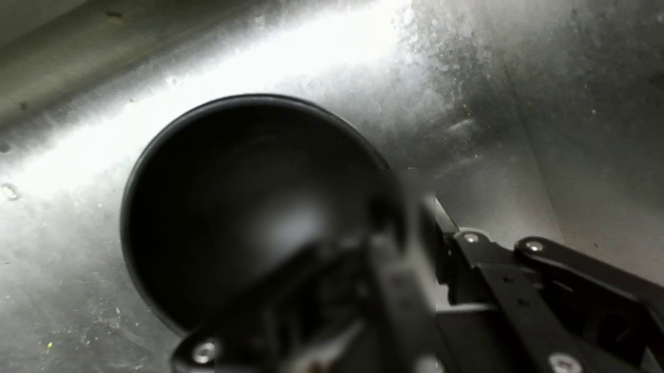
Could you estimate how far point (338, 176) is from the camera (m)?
Somewhere near 0.199 m.
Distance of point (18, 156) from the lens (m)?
That's 0.209 m.
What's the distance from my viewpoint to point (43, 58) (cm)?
Point (43, 58) sits about 18.7 cm away.
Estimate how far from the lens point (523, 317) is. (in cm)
Approximately 8.5 cm.
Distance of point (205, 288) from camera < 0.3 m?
yes
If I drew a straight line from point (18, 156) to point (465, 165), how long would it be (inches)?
Just about 9.6 in.
